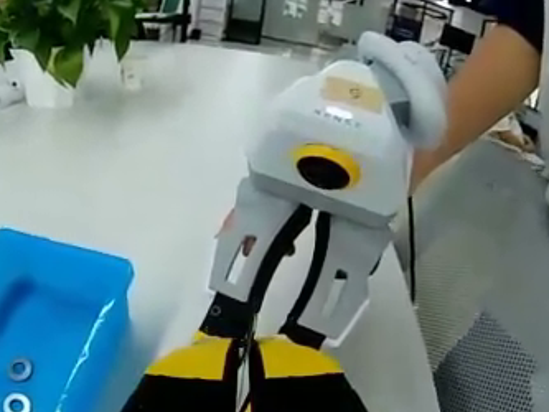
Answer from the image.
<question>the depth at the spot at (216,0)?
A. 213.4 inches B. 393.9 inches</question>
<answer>A</answer>
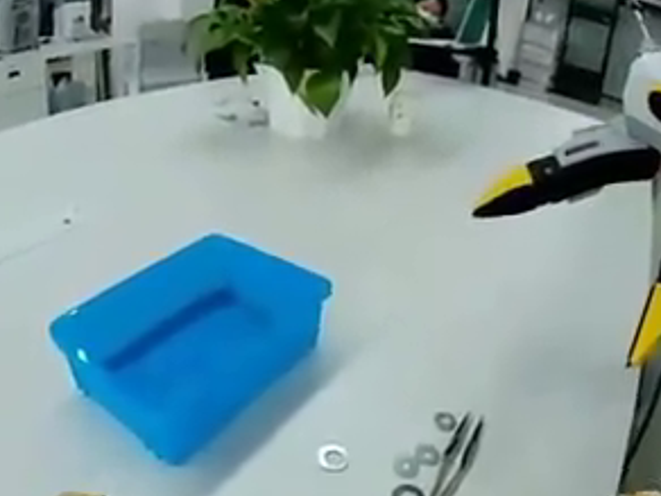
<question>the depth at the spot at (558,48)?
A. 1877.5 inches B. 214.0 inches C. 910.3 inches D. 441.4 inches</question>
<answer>B</answer>
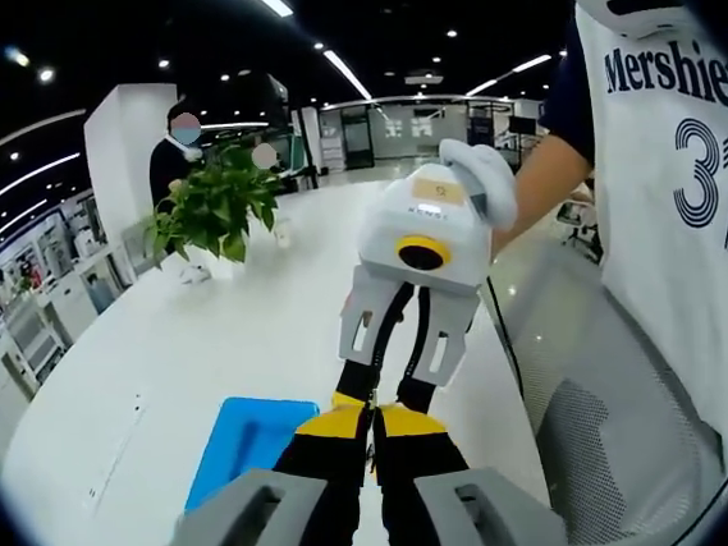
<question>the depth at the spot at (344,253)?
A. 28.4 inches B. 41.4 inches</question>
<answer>A</answer>
